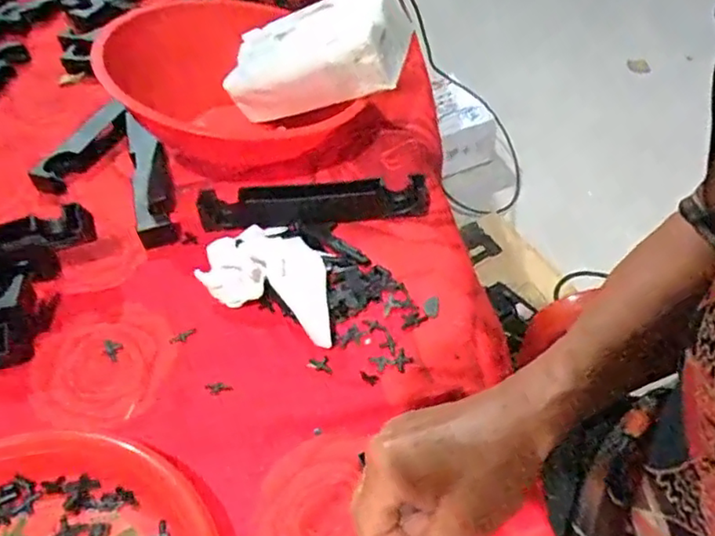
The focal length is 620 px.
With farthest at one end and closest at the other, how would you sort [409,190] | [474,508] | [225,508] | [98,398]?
[409,190], [98,398], [225,508], [474,508]

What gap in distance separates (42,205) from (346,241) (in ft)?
1.02

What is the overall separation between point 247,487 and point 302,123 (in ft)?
1.23

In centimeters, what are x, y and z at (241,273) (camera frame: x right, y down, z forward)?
(-8.8, 0.4, 46.8)

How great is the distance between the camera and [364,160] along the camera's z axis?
57.5 centimetres

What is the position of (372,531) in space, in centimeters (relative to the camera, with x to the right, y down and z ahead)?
(0.7, 12.7, 29.7)

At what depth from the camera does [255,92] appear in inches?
23.80

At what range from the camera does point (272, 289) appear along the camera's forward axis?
1.547ft

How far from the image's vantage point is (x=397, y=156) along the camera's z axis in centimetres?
58.8

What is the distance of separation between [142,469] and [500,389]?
0.737ft

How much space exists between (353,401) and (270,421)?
57 mm

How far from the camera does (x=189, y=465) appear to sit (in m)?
0.39

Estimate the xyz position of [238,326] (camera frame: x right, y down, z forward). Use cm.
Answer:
(-9.1, 4.5, 47.1)

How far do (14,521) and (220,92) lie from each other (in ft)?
2.04

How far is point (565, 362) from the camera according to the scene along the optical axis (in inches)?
12.08

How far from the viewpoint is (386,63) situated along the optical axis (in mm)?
545

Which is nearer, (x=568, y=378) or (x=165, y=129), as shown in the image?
(x=568, y=378)

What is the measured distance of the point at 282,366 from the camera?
0.44 metres

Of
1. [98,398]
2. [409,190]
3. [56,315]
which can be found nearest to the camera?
[98,398]

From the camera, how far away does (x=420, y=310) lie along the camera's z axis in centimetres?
46.8

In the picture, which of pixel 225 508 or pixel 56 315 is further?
pixel 56 315

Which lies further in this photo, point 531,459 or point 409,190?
point 409,190

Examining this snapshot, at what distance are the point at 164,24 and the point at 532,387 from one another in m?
0.57
